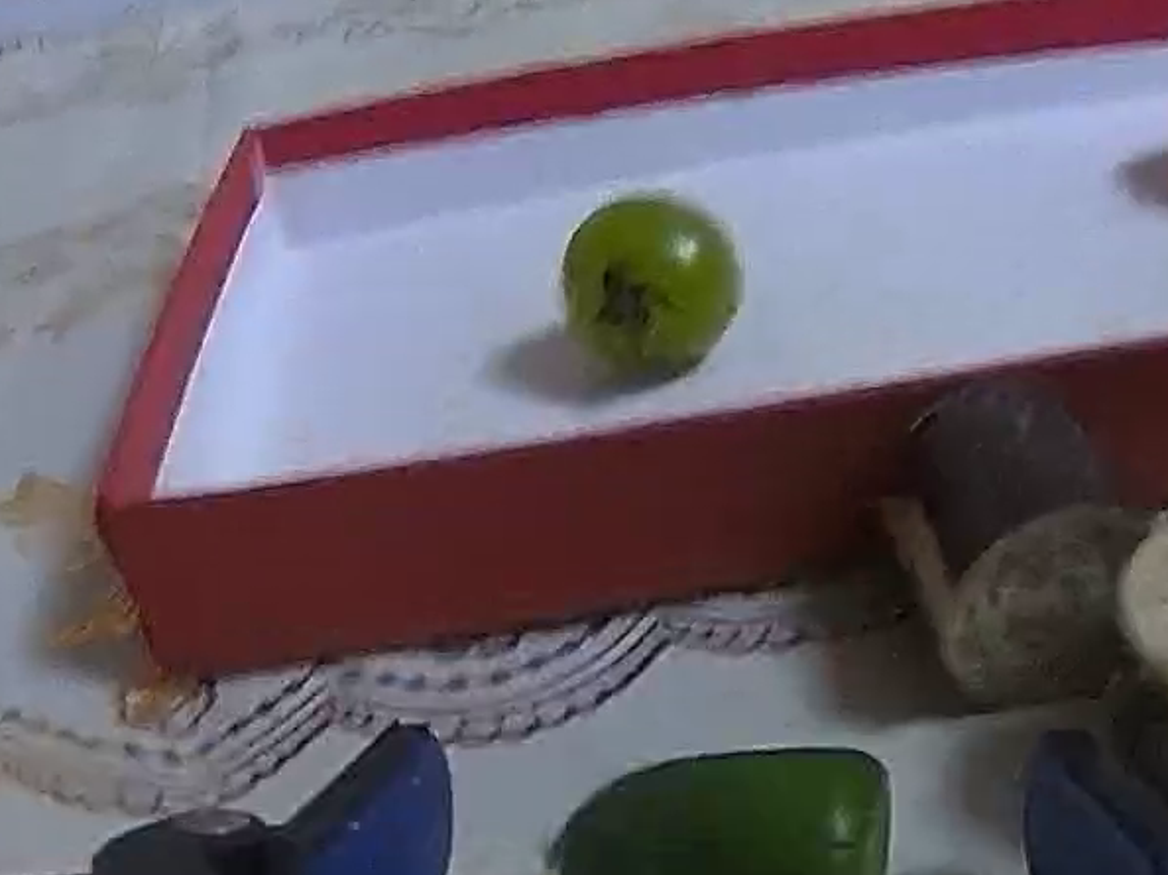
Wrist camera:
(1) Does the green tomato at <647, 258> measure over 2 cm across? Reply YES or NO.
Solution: YES.
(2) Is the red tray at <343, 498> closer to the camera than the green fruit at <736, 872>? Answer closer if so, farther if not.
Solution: Farther.
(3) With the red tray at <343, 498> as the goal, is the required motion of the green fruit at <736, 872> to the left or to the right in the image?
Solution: Left.
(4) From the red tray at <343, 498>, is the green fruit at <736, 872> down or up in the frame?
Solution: Down.
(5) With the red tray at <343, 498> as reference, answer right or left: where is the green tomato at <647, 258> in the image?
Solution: Right.
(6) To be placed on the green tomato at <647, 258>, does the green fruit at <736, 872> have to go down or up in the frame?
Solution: Up.
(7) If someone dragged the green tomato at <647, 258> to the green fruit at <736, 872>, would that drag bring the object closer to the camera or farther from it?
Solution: Closer.
